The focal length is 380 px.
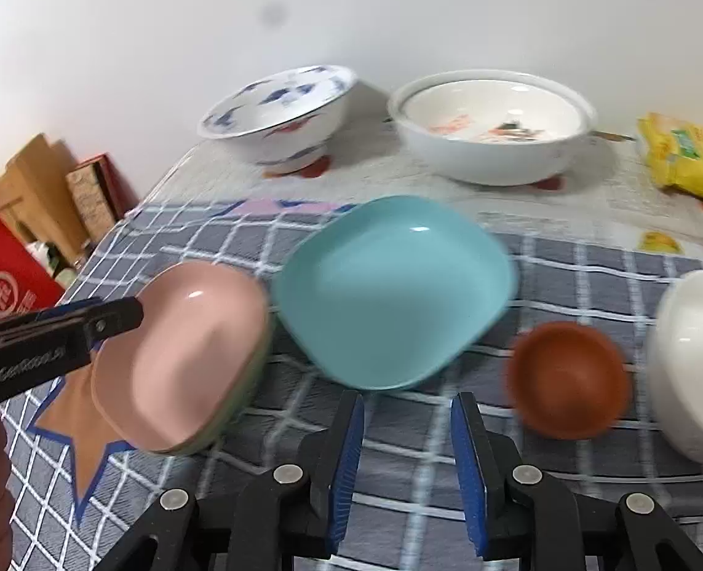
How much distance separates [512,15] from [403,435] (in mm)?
430

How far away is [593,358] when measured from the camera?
7.01 inches

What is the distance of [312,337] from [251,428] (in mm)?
69

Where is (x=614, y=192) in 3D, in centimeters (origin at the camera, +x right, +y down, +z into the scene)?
(24.7, -9.5, 29.2)

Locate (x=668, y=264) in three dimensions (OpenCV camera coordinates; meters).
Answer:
(0.245, -0.021, 0.220)

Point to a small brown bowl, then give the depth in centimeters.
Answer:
(569, 380), 18.3 centimeters

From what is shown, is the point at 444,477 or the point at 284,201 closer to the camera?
the point at 444,477

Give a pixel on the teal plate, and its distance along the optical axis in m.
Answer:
(394, 288), 0.266 m

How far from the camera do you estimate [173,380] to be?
0.840ft

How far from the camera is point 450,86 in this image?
37.4cm

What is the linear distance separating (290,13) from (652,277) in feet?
1.601

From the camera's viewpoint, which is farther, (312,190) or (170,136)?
(170,136)

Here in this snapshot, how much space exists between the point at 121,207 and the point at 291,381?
2.360 ft

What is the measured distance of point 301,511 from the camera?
0.224ft

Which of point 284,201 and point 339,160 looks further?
point 339,160

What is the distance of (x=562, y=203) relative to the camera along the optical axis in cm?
29.2

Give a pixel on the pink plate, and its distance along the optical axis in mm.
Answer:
[185,356], 266 mm

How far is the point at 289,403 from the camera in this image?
0.217 metres

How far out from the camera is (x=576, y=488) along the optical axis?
0.486 ft

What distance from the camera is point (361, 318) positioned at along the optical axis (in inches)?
10.08
